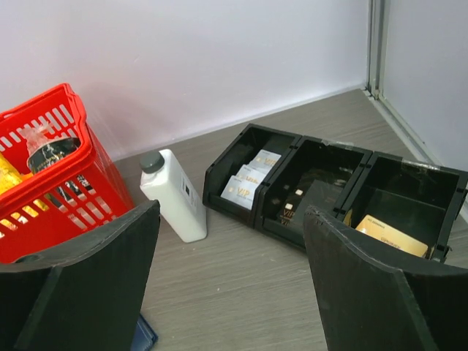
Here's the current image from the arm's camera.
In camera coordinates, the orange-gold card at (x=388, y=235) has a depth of 385 millimeters.
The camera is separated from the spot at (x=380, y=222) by 400 millimeters.
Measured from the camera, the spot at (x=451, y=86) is 427 millimeters away.
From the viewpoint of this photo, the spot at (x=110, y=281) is 93 millimeters away.
